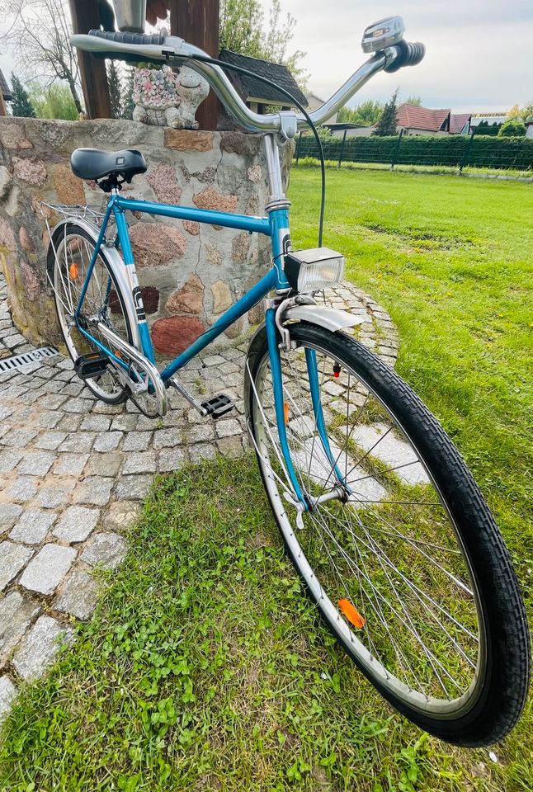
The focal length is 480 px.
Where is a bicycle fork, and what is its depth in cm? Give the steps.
Pixel: (281, 423)
Edges: (275, 308), (303, 525)
Span in pixels = sqrt((303 - 275)**2 + (525 - 308)**2) = 219 px
True span ~ 40.4 cm
Depth = focal length * true span / span in pixels = 480 * 40.4 / 219 = 88.5 cm
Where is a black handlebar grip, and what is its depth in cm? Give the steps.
Pixel: (129, 37)
Edges: (89, 34), (163, 40)
Span in pixels = sqrt((163 - 89)**2 + (40 - 34)**2) = 74 px
True span ~ 11.0 cm
Depth = focal length * true span / span in pixels = 480 * 11.0 / 74 = 71.4 cm
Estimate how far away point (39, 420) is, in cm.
128.7
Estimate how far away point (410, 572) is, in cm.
94.0
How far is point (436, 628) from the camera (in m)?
0.861
